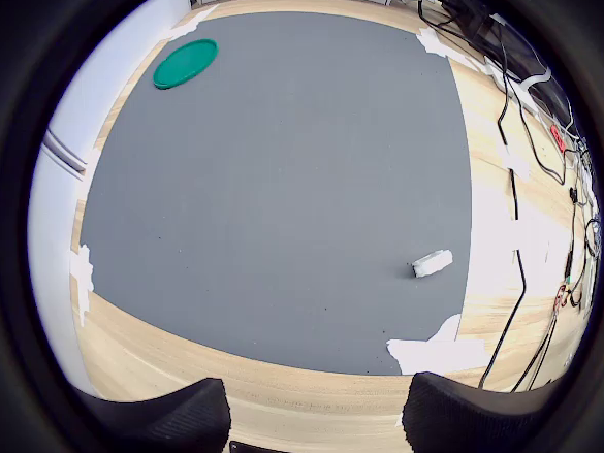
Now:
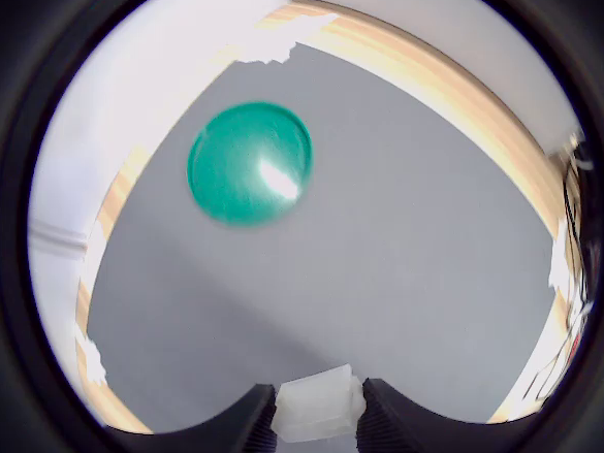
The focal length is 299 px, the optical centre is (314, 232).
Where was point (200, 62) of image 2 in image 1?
[149, 51]
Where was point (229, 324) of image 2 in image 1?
[188, 124]
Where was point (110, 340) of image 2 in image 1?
[102, 218]
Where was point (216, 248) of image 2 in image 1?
[175, 97]
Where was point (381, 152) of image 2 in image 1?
[254, 32]
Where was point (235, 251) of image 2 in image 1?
[186, 92]
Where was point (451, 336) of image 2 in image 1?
[341, 78]
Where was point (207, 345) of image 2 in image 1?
[174, 146]
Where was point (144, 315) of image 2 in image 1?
[130, 164]
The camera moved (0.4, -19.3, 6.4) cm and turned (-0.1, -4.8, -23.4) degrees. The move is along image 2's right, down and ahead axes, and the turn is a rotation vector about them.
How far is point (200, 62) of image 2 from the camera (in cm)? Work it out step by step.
Same point in image 1: (149, 51)
Lens distortion: too large to triangulate
Depth by eye: about 19.9 cm
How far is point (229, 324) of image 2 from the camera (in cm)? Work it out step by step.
Same point in image 1: (188, 124)
Lens distortion: too large to triangulate
Depth by eye: about 17.0 cm
